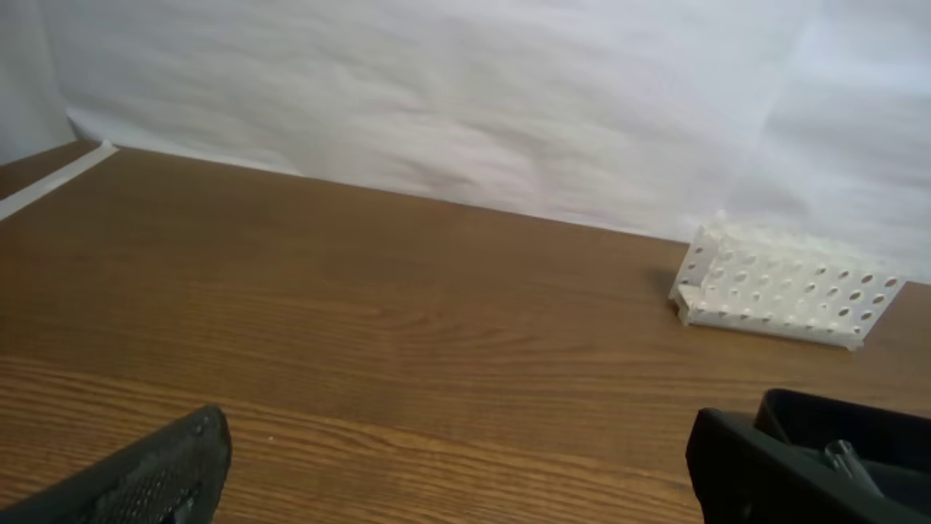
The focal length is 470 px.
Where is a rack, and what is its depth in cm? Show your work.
Location: (787, 284)
Opposite edges: (679, 268), (892, 302)
Span in the image = sqrt((892 - 679)**2 + (302 - 268)**2) = 216 px
Actual span ~ 20.0 cm
Depth = focal length * actual span / span in the image = 470 * 20.0 / 216 = 43.5 cm
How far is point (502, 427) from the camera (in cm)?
32.3
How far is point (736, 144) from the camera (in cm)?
56.9
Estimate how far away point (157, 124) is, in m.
0.636
